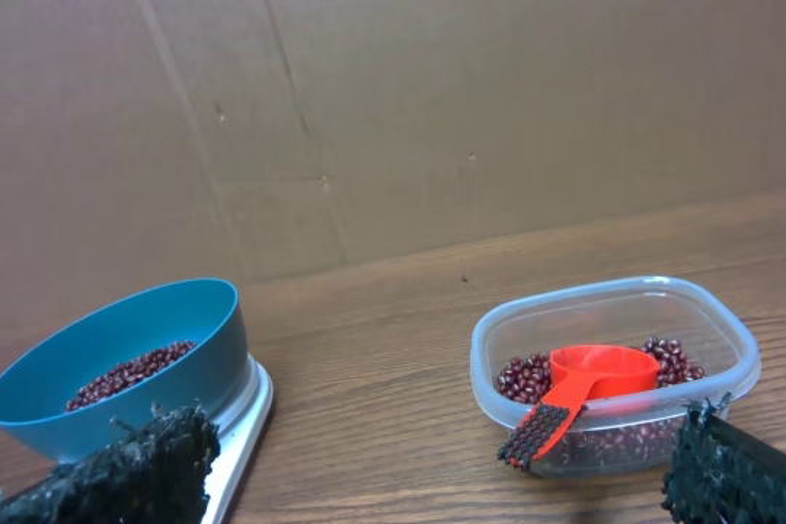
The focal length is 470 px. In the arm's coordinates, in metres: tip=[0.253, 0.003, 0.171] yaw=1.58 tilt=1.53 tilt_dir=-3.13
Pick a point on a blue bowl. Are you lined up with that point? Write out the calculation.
Blue bowl: pixel (187, 310)
Going straight down, the gripper lands: below the picture
Gap right in the picture ≈ -0.263 m
Gap up in the picture ≈ 0.287 m
Picture right, in the arm's axes = (cos(yaw), sin(yaw)) = (cos(1.58), sin(1.58)) = (-0.009, 1.000)
Picture up, in the arm's axes = (-sin(yaw), cos(yaw)) = (-1.000, -0.009)
Move = gap right × picture right + gap up × picture up = -0.263 × (-0.009, 1.000) + 0.287 × (-1.000, -0.009) = (-0.285, -0.266) m
Target = tip + move = (0.253, 0.003) + (-0.285, -0.266) = (-0.032, -0.263) m
Length of the move = √((-0.285)² + (-0.266)²) = 0.390 m
Lined up (within 0.02 m)? 0.390 ≥ 0.02, so no
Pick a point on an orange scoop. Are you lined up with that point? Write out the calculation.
Orange scoop: pixel (601, 377)
Going straight down, the gripper lands: below the picture
Gap right in the picture ≈ 0.062 m
Gap up in the picture ≈ 0.136 m
Picture right, in the arm's axes = (cos(yaw), sin(yaw)) = (cos(1.58), sin(1.58)) = (-0.009, 1.000)
Picture up, in the arm's axes = (-sin(yaw), cos(yaw)) = (-1.000, -0.009)
Move = gap right × picture right + gap up × picture up = 0.062 × (-0.009, 1.000) + 0.136 × (-1.000, -0.009) = (-0.137, 0.061) m
Target = tip + move = (0.253, 0.003) + (-0.137, 0.061) = (0.116, 0.064) m
Length of the move = √((-0.137)² + 0.061²) = 0.150 m
Lined up (within 0.02 m)? 0.150 ≥ 0.02, so no
